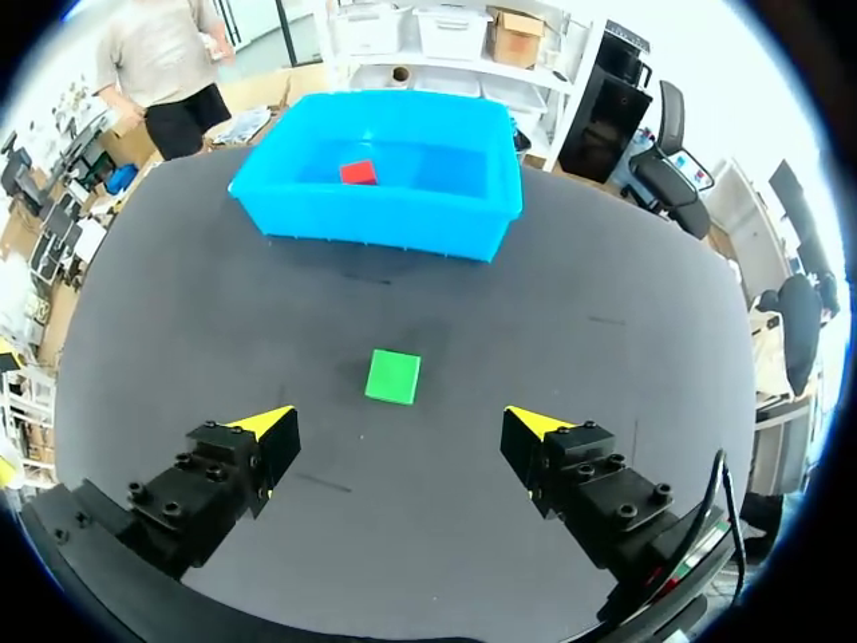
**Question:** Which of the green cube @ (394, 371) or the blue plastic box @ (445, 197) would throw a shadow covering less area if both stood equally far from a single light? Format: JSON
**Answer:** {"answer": "the green cube"}

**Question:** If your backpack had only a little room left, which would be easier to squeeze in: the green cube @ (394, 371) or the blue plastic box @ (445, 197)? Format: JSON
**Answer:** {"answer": "the green cube"}

